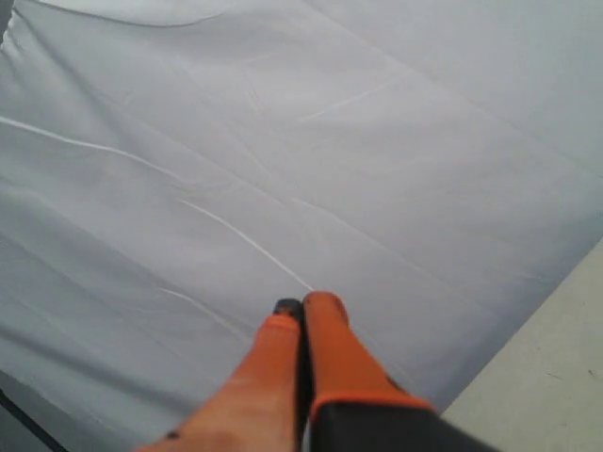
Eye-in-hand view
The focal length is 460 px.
What distance is the spot at (79, 241) from the camera at?
A) 1574 mm
B) 512 mm
C) 898 mm
C)
depth of the spot at (290, 207)
A) 1421 mm
B) 775 mm
B)
I'd like the distance from the camera to the spot at (427, 229).
A) 407 mm
B) 2257 mm
C) 1276 mm
D) 721 mm
D)
How much distance separates the camera from the spot at (138, 191)?
A) 345 mm
B) 844 mm
C) 221 mm
D) 540 mm
B)
